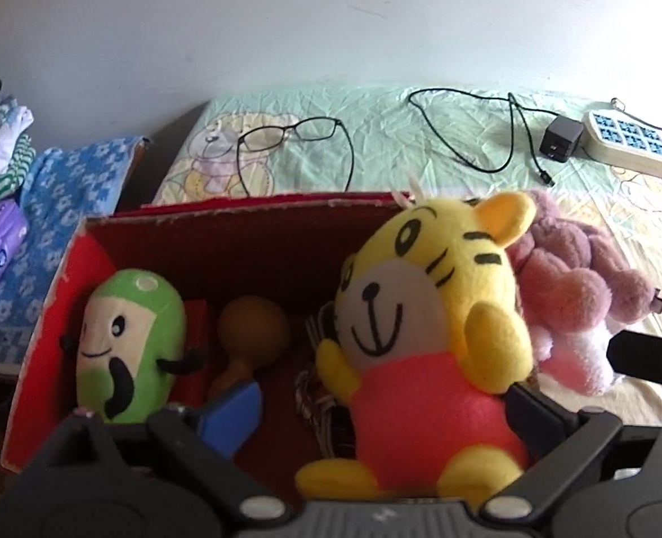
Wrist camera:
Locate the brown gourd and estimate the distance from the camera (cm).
column 251, row 337, 29.7 centimetres
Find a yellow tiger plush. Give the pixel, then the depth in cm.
column 420, row 315, 19.5 centimetres
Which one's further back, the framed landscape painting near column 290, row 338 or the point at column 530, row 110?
I don't see a framed landscape painting.
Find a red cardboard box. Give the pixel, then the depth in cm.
column 93, row 270, 28.4 centimetres
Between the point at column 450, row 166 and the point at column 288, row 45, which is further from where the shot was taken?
the point at column 288, row 45
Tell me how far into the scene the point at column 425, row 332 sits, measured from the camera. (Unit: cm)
19.3 centimetres
